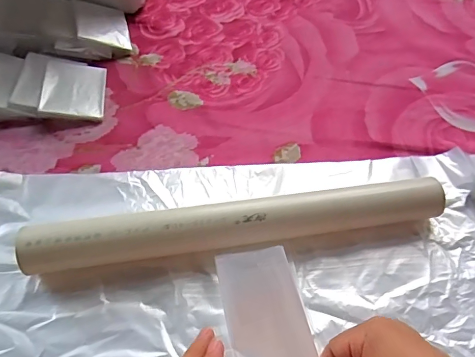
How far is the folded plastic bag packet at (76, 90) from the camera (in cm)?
44.1
